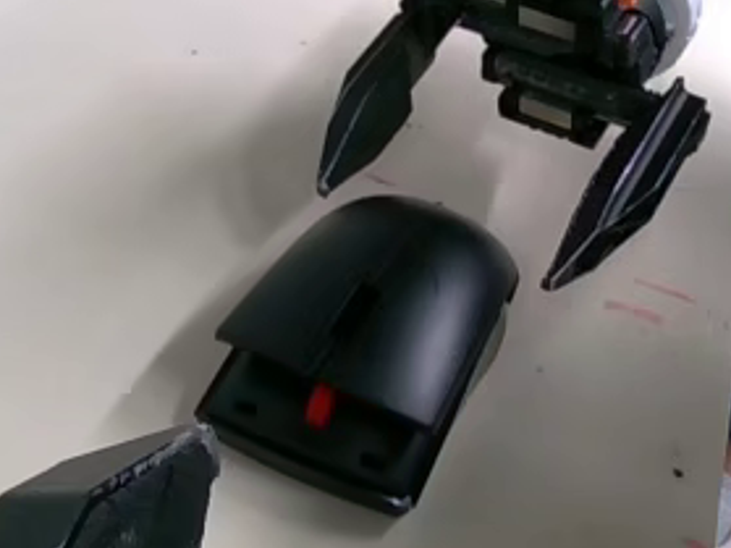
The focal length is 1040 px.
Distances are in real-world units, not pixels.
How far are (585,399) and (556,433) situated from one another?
0.019m

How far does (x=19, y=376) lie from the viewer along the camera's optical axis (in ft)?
0.846

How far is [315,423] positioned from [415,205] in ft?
0.270

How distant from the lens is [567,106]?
1.130 ft

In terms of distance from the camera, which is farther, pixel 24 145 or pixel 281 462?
pixel 24 145

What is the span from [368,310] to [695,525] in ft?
0.336

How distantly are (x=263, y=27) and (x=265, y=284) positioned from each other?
0.199m

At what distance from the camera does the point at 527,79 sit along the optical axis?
34.5 cm

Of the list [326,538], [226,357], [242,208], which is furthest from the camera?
[242,208]

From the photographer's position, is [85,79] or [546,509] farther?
[85,79]

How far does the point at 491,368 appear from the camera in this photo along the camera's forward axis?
0.967ft

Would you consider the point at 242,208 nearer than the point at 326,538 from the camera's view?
No

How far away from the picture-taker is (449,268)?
0.275 metres

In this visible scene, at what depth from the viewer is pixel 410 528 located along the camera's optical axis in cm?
24.1

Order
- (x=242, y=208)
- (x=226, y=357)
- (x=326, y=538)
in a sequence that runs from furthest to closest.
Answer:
1. (x=242, y=208)
2. (x=226, y=357)
3. (x=326, y=538)

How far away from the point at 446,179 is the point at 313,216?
6.0cm

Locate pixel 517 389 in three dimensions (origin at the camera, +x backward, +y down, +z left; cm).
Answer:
(-29.0, 3.4, -4.4)

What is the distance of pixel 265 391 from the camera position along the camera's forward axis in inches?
9.65

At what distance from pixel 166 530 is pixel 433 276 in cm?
18.6

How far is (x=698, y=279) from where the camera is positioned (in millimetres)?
355

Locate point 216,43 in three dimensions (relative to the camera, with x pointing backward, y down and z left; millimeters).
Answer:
(-419, -89, 57)

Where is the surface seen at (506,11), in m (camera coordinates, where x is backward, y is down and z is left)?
(-0.332, -0.082, -0.046)

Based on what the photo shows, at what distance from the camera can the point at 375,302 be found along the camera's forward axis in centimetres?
25.9
